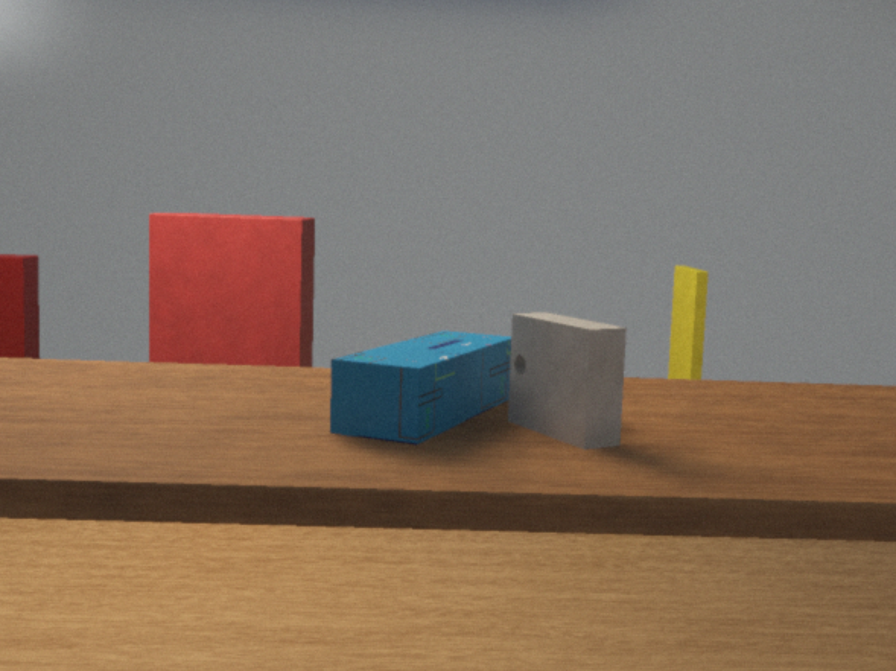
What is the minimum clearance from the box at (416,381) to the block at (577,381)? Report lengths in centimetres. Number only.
3.5
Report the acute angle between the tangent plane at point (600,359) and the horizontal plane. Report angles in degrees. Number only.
90
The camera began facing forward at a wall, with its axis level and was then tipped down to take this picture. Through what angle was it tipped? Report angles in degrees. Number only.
8
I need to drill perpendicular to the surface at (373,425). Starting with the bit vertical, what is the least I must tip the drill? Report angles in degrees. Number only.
90
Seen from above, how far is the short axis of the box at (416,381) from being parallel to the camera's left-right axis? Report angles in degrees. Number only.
23
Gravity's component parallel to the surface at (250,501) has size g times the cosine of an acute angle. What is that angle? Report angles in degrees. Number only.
0
